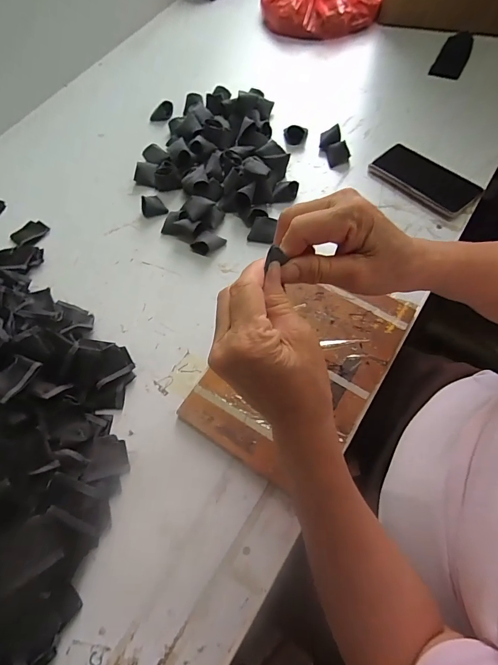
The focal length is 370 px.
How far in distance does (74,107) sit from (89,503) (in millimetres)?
816

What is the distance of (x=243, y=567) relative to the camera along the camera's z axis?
36.9cm

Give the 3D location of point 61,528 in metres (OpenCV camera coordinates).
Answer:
(-0.185, 0.193, 0.360)

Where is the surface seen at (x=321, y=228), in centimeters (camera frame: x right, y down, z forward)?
(4.6, -6.7, 23.4)

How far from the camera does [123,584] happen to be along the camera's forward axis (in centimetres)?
37.4

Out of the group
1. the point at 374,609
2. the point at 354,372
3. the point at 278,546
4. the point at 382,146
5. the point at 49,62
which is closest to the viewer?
the point at 374,609

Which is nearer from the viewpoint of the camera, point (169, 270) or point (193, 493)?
point (193, 493)

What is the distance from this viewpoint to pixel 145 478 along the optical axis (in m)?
0.42

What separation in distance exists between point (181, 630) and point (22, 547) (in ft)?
0.56

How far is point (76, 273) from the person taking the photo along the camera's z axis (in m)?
0.57

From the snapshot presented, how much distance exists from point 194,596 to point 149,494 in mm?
110

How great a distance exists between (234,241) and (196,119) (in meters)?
0.27

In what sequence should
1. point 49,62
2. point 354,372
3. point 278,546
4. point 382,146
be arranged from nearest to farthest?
1. point 278,546
2. point 354,372
3. point 382,146
4. point 49,62

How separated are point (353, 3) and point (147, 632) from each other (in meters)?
1.09

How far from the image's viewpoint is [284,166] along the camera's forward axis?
597mm

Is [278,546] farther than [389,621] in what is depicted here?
Yes

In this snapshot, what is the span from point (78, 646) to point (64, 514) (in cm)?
12.3

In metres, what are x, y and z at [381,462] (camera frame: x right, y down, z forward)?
(0.158, 0.155, 0.437)

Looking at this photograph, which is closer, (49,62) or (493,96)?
(493,96)

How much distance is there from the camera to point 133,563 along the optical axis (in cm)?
38.3

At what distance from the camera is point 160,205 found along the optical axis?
0.60 metres

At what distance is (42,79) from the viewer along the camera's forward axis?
905mm

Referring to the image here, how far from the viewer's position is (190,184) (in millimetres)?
581
